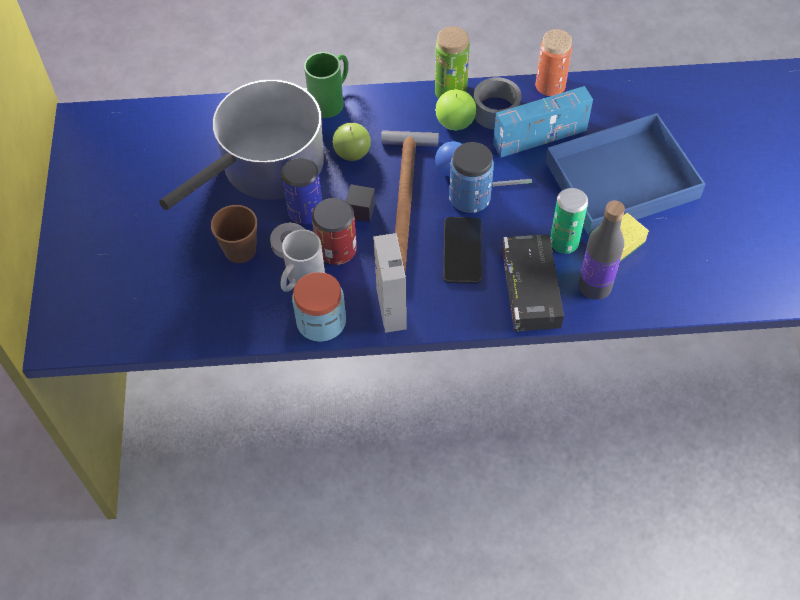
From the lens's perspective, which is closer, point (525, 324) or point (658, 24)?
point (525, 324)

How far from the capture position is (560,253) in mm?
1968

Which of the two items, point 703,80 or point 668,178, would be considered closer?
point 668,178

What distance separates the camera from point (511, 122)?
2014 mm

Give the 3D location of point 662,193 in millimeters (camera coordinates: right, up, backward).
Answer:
(494, 201, -2033)

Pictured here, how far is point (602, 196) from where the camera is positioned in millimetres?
2031

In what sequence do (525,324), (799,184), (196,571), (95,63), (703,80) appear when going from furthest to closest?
(95,63)
(196,571)
(703,80)
(799,184)
(525,324)

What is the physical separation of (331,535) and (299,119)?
927 mm

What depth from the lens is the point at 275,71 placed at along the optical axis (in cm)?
314.9

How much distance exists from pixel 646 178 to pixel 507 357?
0.724 meters

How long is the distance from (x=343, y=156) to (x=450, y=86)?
0.850 feet

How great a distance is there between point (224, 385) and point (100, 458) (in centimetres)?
38.1

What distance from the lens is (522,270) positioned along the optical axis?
1900 mm

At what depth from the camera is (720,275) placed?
76.32 inches

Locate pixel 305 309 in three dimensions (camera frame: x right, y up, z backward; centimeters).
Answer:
(-15.7, -1.6, -179.8)

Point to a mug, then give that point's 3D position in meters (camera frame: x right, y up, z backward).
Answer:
(301, 249), at (-0.177, 0.091, -1.939)

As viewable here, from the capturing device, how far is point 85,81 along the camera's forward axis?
10.296 feet

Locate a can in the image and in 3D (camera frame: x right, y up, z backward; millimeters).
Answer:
(568, 220), at (293, 138, -1877)

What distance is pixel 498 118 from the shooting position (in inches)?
79.73
